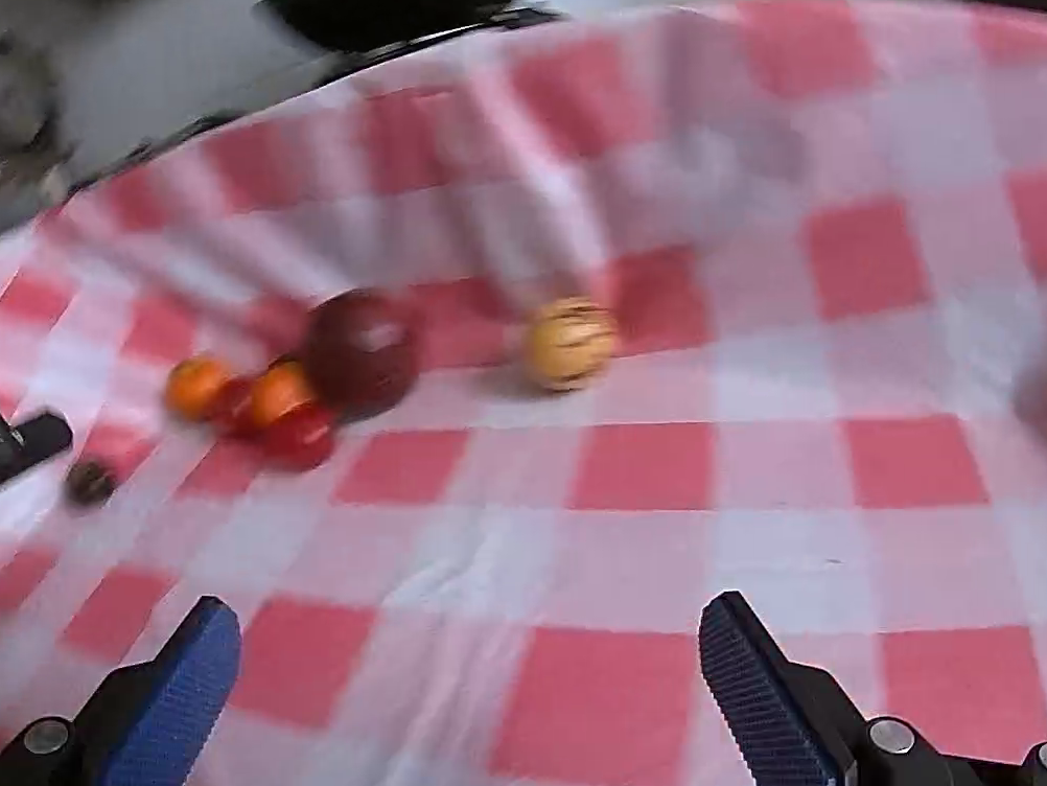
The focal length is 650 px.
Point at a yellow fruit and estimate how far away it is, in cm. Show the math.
Location: (568, 346)
Edges: (526, 378), (607, 309)
Size in pixels = sqrt((607 - 526)^2 + (378 - 309)^2) = 106 px
Real size ≈ 5.2 cm
Depth = focal length * real size / size in pixels = 650 * 5.2 / 106 = 31.9 cm
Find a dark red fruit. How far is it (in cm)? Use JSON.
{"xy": [364, 356], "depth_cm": 31.9}
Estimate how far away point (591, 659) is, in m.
0.193
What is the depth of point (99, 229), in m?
0.412
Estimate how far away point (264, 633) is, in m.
0.237
